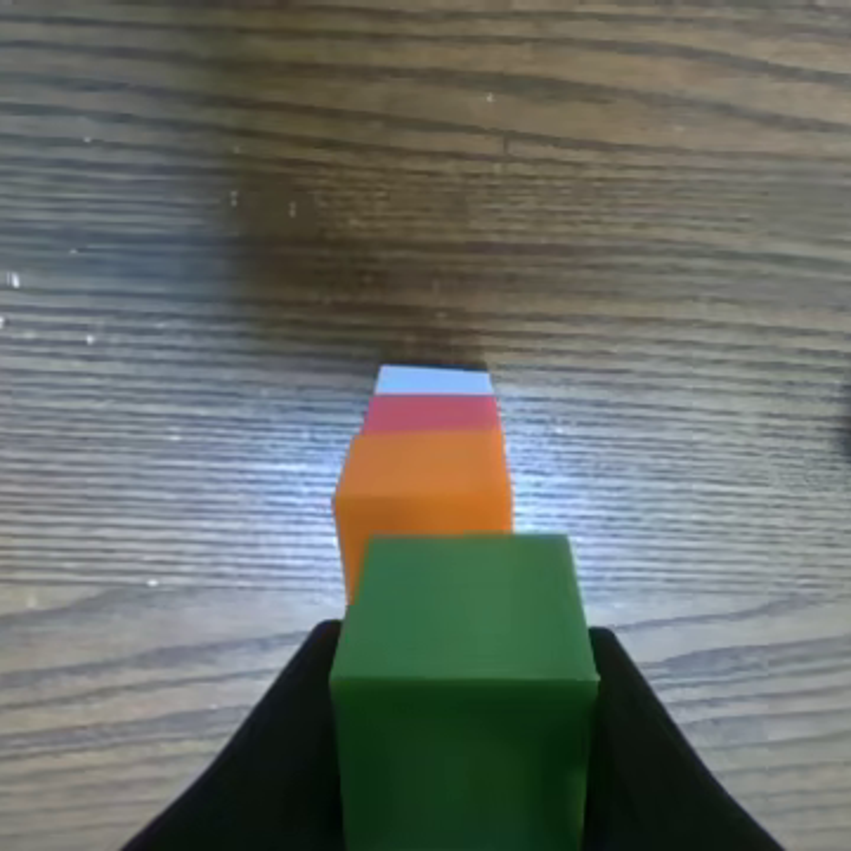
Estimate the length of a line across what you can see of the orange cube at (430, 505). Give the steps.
Actual span: about 2.7 cm
Edges: (337, 520), (510, 493)
Span in pixels = sqrt((510 - 337)^2 + (520 - 493)^2) = 175 px
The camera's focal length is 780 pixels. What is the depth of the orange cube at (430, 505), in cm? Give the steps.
Depth = focal length * actual span / span in pixels = 780 * 2.7 / 175 = 12.0 cm
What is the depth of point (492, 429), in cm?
14.1
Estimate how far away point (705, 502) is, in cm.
20.0
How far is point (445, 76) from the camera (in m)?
0.166
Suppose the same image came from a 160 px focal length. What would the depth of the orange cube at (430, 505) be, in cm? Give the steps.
Depth = focal length * actual span / span in pixels = 160 * 2.7 / 175 = 2.5 cm
